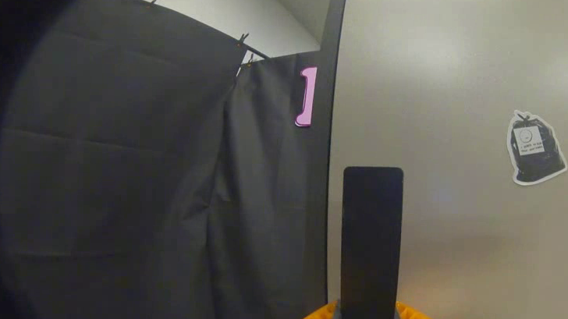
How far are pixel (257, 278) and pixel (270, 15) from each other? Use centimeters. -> 194.8 cm
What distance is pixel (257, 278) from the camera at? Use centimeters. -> 84.2 cm
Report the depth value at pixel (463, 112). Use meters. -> 0.135 m
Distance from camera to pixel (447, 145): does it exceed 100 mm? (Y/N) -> Y
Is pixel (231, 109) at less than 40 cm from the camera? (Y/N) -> N
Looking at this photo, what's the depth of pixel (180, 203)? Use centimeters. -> 89.2 cm
